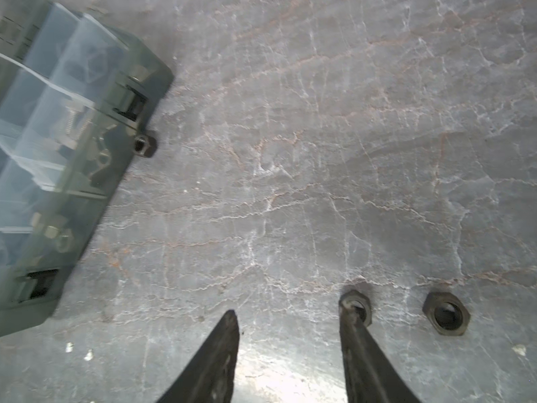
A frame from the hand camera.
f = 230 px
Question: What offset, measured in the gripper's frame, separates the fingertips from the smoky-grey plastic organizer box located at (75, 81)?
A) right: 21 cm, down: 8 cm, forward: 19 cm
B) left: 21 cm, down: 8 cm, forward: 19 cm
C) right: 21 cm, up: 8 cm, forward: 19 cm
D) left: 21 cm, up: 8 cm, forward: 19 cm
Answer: D

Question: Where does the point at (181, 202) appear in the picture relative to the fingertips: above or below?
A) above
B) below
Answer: A

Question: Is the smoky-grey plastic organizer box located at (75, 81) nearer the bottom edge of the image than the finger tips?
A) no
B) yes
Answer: A

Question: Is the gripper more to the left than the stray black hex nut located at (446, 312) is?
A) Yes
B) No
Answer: A

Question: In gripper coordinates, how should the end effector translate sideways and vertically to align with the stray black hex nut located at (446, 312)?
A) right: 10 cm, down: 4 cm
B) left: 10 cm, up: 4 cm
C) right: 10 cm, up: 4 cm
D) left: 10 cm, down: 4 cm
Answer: A

